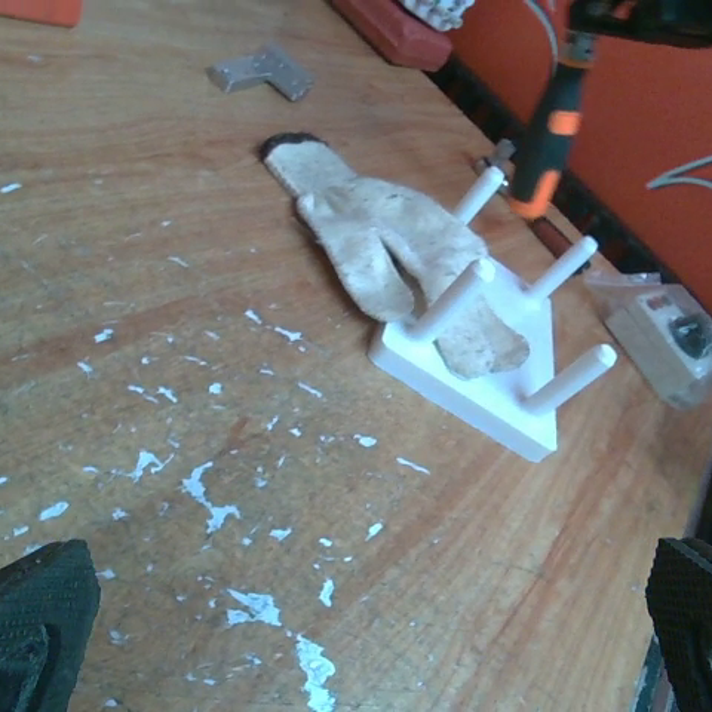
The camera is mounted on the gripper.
Question: the small metal bracket at <269, 66> relative to the jaws, all three axes please
Tell me briefly.
Answer: 7.9 cm to the left, 8.7 cm up and 41.6 cm forward from the fingertips.

